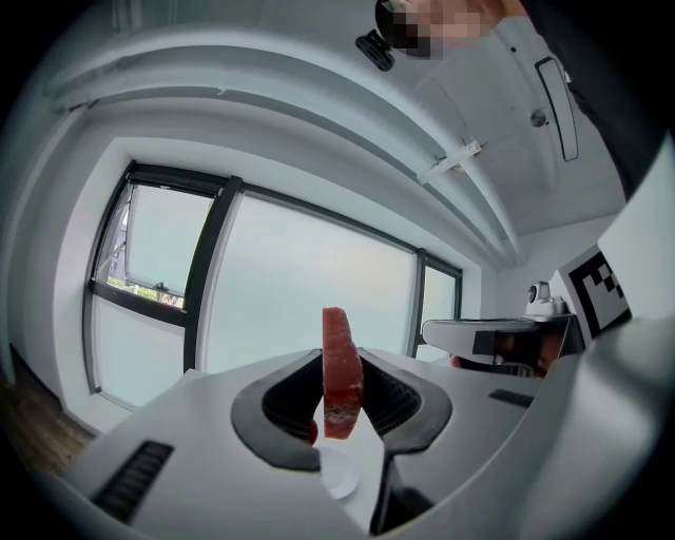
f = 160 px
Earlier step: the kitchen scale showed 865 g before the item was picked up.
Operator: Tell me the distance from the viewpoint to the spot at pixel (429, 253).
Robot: Depth: 151.6 centimeters.
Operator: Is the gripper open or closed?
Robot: It is closed around an object.
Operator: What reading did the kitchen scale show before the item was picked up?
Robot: 865 g
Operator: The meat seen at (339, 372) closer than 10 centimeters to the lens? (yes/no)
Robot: Yes
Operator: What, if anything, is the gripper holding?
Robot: A reddish slab, like raw meat
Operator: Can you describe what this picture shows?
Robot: A fisheye view from a gripper shows a reddish slab held between two dark jaws in a white room with frosted windows and pipes along the ceiling.
